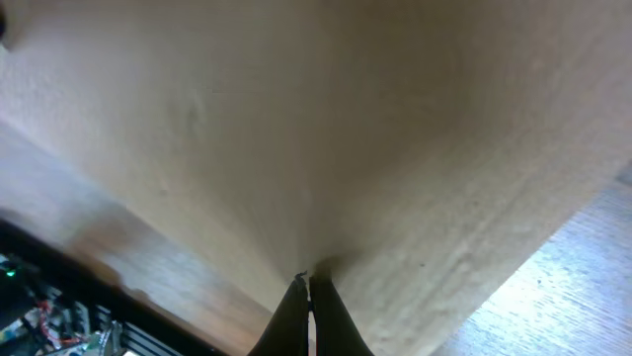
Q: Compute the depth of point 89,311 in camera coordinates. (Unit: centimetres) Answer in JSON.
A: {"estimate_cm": 35.8}
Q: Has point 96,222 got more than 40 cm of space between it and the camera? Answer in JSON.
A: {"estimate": false}
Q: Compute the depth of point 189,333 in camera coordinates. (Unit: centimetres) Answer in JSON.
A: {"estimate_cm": 35.0}
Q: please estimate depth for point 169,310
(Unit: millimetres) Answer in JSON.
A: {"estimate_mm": 345}
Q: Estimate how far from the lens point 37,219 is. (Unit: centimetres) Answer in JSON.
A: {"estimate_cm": 36.5}
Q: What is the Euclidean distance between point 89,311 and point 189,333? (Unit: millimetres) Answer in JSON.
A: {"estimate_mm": 119}
